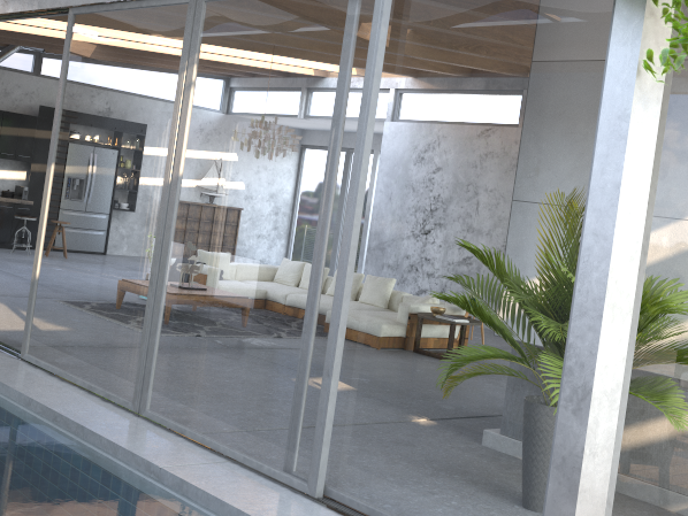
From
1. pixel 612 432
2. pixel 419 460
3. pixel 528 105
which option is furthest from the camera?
pixel 419 460

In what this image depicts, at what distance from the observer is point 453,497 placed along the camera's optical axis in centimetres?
470

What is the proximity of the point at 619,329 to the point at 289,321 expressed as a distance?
6.72 feet

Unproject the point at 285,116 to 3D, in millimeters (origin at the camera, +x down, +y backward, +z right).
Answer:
(-798, -5756, -325)

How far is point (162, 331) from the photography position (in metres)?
6.57

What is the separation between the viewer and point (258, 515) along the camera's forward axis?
16.2 feet

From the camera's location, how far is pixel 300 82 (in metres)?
5.67

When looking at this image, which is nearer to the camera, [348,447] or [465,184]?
[465,184]

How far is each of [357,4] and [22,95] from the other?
45.7 feet

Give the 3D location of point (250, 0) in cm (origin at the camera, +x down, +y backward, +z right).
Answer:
(-155, -611, -56)

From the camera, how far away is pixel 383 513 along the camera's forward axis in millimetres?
5040

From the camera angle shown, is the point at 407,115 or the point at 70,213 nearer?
the point at 407,115

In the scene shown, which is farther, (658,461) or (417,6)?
(417,6)

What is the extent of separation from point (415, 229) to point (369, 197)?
39cm

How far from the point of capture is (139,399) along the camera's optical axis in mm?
6713

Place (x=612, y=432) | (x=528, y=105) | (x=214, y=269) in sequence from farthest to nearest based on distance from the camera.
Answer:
(x=214, y=269) → (x=528, y=105) → (x=612, y=432)

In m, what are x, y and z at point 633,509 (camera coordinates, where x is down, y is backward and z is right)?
(1.11, -4.45, 1.27)

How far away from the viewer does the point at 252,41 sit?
6065 millimetres

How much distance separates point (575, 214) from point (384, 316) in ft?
4.13

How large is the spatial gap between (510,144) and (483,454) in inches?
55.3

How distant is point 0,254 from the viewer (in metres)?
16.5

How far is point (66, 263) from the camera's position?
7663mm

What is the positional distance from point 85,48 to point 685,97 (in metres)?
4.88
